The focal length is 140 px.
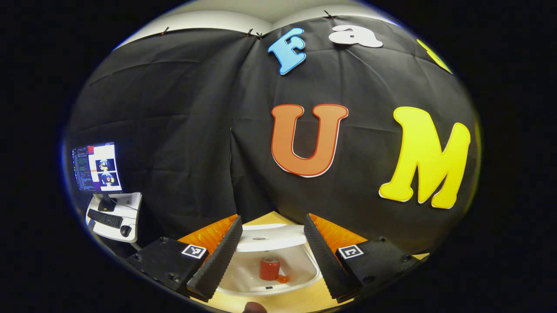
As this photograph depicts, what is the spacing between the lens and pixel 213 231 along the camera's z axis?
0.325 ft

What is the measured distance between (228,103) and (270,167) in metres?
0.437

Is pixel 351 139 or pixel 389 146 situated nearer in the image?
pixel 389 146

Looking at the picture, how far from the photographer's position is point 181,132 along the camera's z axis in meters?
0.584

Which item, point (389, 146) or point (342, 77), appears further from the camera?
point (342, 77)

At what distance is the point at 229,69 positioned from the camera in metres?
0.580

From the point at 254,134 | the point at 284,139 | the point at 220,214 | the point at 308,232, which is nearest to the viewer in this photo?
the point at 308,232

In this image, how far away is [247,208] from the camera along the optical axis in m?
0.771

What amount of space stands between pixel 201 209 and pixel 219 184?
25.2cm

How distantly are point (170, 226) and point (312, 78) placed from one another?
1.279 meters

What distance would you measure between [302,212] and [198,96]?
79.0 centimetres

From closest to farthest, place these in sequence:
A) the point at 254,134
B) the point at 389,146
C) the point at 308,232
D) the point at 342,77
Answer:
the point at 308,232
the point at 389,146
the point at 342,77
the point at 254,134

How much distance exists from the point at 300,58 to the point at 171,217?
1.258 m

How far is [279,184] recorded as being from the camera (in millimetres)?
571

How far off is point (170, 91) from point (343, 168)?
869mm

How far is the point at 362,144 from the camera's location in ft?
1.133

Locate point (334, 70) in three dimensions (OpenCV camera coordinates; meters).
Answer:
(0.200, -0.356, 0.363)

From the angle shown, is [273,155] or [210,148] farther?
[210,148]

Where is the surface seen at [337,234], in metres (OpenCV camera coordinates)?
(0.049, 0.071, 0.092)

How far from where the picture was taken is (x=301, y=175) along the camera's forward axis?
49.2 centimetres

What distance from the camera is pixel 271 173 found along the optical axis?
1.943 feet

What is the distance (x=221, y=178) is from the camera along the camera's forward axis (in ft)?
2.402

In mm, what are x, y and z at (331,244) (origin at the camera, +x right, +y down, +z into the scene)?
(40, 71, 79)
